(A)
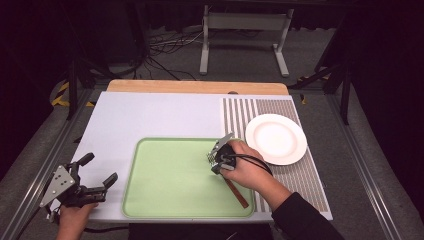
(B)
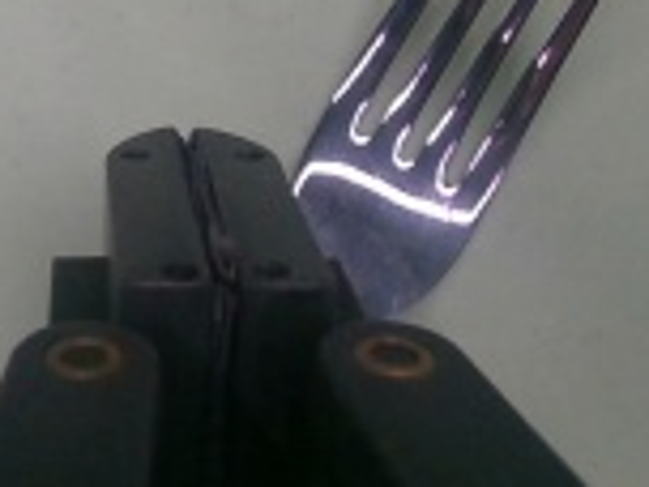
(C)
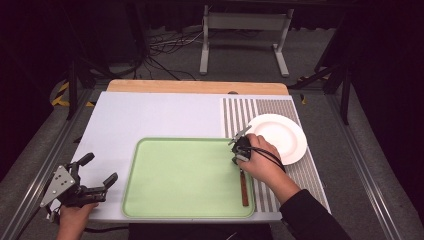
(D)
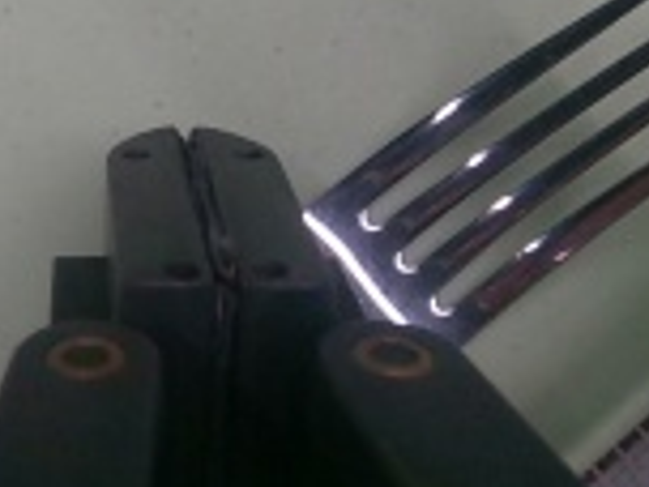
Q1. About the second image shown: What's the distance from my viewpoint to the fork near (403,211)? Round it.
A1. 5in

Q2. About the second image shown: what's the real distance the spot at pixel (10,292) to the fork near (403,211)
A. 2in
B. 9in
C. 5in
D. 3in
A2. A

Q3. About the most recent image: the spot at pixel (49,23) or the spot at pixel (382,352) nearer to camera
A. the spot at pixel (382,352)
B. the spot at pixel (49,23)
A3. A

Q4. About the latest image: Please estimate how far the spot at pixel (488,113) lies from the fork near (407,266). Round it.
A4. 1in

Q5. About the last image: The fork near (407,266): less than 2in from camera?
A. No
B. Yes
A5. A

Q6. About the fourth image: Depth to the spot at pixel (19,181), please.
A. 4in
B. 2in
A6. A

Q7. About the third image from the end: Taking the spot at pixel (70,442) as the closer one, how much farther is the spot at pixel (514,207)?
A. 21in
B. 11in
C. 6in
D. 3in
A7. D

